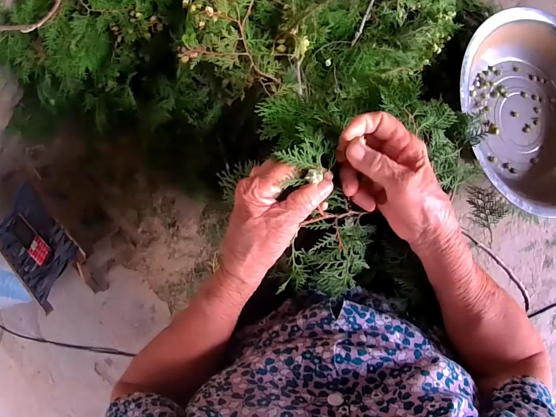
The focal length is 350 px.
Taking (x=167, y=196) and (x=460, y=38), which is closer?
(x=460, y=38)

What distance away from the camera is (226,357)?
0.338 metres

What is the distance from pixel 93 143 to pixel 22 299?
570 millimetres

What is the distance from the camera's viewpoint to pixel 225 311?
315mm

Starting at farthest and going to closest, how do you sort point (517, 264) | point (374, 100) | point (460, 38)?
point (517, 264) > point (460, 38) > point (374, 100)

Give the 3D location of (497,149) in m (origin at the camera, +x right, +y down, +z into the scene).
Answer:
(0.524, -0.124, 0.716)

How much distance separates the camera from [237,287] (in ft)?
1.023

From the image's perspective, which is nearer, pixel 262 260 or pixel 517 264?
pixel 262 260

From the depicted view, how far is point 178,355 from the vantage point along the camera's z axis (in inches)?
12.29

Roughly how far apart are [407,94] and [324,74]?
31.5cm

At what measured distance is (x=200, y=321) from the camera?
315 millimetres

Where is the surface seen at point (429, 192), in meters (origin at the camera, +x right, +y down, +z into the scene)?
(0.126, -0.011, 0.275)

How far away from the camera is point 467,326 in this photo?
11.49 inches

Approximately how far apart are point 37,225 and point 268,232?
63.2 cm

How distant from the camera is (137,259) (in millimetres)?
879

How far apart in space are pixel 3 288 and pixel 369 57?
1.166 metres

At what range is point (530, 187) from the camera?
675 mm

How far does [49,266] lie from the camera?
2.115 feet

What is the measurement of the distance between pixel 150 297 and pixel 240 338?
620mm

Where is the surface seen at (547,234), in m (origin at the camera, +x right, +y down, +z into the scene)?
(0.683, 0.094, 0.710)

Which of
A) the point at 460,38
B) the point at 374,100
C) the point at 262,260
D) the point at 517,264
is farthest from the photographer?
the point at 517,264

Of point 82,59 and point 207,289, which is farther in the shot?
point 82,59

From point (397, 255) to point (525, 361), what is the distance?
7.16 inches
